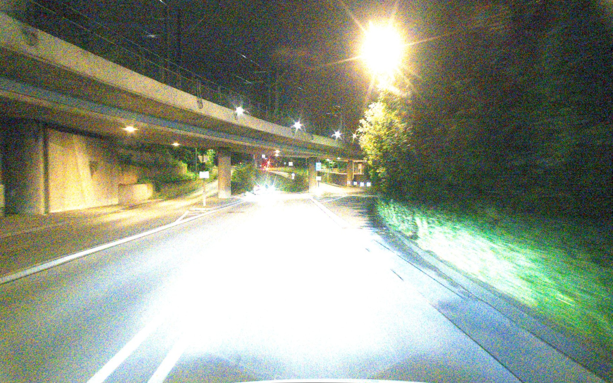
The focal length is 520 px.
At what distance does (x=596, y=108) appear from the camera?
5.95 metres

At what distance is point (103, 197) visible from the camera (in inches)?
1481

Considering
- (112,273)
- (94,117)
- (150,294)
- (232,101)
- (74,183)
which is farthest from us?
(232,101)

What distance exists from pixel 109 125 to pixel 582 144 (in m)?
27.5

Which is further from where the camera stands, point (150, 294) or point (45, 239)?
point (45, 239)

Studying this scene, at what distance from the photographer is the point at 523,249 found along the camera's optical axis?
300 inches

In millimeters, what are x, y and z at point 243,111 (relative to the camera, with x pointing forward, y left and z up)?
(42737, 5650, 6084)

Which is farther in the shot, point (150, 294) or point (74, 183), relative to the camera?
point (74, 183)

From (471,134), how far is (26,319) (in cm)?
836

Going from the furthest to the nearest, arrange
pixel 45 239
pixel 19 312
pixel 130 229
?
1. pixel 130 229
2. pixel 45 239
3. pixel 19 312

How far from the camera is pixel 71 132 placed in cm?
3489

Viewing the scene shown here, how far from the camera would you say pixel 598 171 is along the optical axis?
5583 millimetres

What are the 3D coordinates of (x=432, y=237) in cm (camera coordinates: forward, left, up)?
(1104, -260, -101)

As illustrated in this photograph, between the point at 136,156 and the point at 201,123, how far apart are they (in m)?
25.2

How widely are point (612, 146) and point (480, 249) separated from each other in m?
3.57

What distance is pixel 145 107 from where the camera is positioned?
93.7ft

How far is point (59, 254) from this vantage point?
38.3ft

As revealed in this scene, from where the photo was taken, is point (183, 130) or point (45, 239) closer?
point (45, 239)

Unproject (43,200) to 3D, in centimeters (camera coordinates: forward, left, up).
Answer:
(2735, 1419, -64)

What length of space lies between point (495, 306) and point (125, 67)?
22.3m

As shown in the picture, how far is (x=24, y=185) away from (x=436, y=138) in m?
22.4

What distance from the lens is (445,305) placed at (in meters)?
6.97

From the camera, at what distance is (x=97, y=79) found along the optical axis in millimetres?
21399
